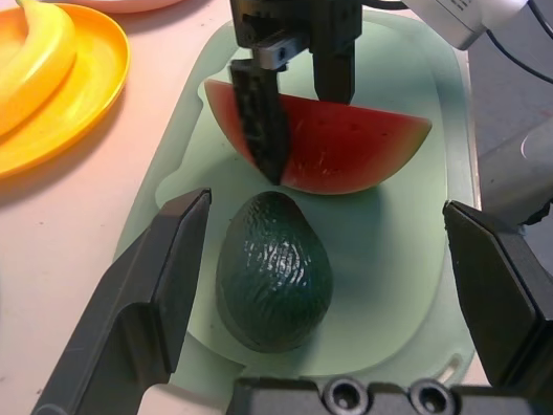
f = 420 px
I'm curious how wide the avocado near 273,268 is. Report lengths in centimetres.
5 cm
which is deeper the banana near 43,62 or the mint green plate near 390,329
the banana
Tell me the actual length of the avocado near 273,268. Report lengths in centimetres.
8 cm
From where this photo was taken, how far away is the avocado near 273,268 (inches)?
7 in
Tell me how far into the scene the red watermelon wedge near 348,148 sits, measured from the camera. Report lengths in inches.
8 in
